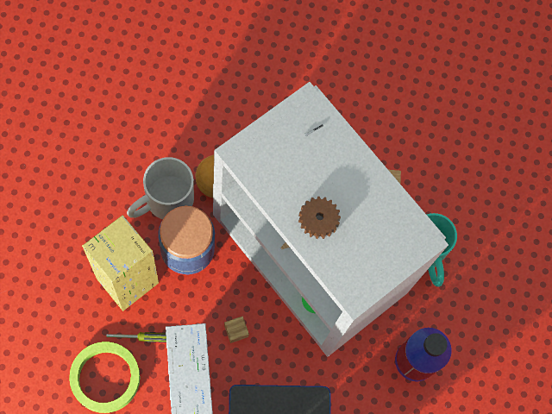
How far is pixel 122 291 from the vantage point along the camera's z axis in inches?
58.28

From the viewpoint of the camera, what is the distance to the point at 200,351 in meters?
1.305

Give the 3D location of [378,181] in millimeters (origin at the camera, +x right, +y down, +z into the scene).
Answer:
(130, -32, 1360)

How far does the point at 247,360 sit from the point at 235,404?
0.227ft

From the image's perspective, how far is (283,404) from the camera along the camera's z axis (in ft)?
5.092

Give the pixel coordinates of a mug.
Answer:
(165,188)

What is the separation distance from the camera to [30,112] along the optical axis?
1665 millimetres

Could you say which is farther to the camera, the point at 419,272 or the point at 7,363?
the point at 7,363

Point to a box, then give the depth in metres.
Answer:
(122, 262), 1.405 metres

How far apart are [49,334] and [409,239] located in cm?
56.8

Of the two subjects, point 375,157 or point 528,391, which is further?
point 528,391

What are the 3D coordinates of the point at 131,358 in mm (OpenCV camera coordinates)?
(-208, 218, 1542)

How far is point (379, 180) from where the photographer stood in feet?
4.462

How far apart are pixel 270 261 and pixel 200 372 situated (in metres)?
0.337

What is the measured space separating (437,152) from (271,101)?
27.5cm

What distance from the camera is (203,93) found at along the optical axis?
5.553ft

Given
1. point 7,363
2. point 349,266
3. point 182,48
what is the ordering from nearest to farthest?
point 349,266 < point 7,363 < point 182,48

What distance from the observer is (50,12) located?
5.631 feet

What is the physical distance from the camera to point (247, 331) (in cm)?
155.9
